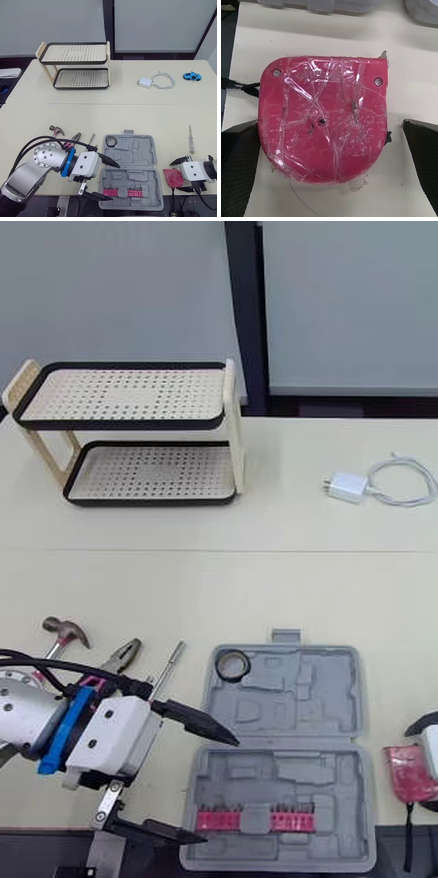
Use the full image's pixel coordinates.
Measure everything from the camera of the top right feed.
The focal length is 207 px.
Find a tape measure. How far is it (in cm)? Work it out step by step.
Position in the image: (323, 116)
Edges: (258, 123), (386, 120)
Size in pixels = √((386 - 258)² + (123 - 120)²) = 128 px
Actual size ≈ 5.4 cm
Depth = focal length · actual size / size in pixels = 207 · 5.4 / 128 = 8.7 cm
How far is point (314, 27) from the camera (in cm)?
10.7
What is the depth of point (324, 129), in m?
0.085
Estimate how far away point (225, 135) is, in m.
0.073
